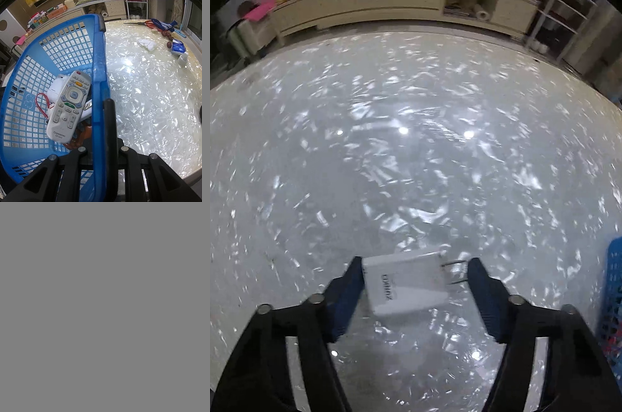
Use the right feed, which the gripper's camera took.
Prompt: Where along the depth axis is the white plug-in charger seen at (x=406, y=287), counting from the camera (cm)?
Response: 10.8 cm.

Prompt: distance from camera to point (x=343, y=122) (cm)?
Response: 16.2 cm.

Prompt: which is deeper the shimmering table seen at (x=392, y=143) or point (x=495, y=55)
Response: Point (x=495, y=55).

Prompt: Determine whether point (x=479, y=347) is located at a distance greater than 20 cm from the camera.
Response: No.

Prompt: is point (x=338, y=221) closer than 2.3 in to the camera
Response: No.

